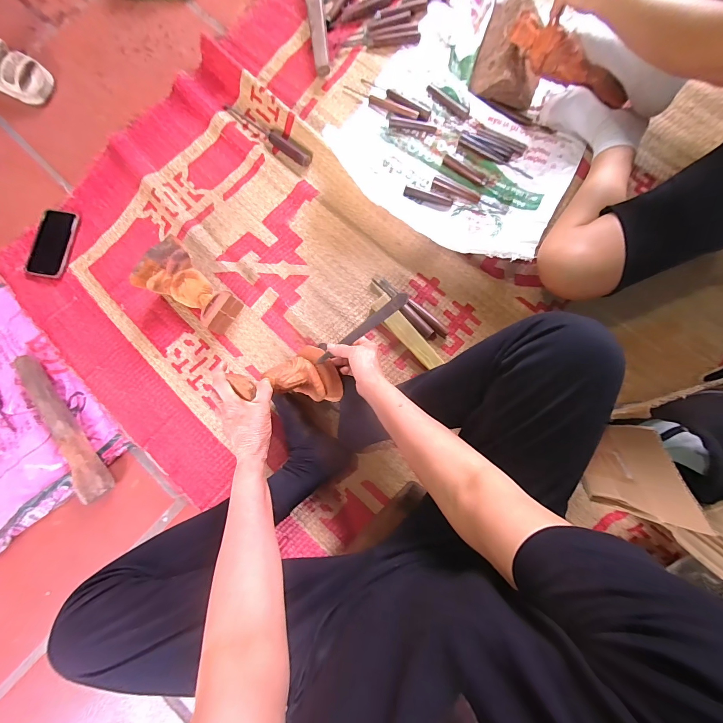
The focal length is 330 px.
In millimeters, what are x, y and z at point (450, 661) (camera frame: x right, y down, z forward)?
(57, 191, 210)

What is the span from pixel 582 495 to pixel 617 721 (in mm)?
555

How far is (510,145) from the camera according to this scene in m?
0.694

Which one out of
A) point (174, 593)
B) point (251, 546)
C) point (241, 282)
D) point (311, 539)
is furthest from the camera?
point (241, 282)

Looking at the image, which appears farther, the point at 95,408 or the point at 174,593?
the point at 95,408

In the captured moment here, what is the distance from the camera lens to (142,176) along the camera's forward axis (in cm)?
71.3

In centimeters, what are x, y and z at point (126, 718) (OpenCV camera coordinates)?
(-41.6, 62.9, 58.4)

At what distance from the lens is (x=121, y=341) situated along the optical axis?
67.8cm

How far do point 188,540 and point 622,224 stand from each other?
797mm

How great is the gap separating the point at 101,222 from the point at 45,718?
94.6cm

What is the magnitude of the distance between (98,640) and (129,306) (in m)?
0.556

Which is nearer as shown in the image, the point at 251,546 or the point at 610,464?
the point at 251,546

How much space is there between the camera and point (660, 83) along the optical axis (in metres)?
0.593

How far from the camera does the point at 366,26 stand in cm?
72.8

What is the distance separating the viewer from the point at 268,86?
0.731m

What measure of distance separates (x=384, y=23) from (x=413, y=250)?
1.687 ft

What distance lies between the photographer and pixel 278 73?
2.413ft

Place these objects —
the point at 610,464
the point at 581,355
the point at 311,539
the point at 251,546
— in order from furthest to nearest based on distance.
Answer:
the point at 311,539
the point at 610,464
the point at 251,546
the point at 581,355

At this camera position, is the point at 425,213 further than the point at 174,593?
Yes

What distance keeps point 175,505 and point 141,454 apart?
0.390 ft

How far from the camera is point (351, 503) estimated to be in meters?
0.636

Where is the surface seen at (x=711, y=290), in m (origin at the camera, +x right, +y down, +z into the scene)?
(0.666, -0.136, 0.630)

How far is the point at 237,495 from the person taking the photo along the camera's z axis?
41.4cm
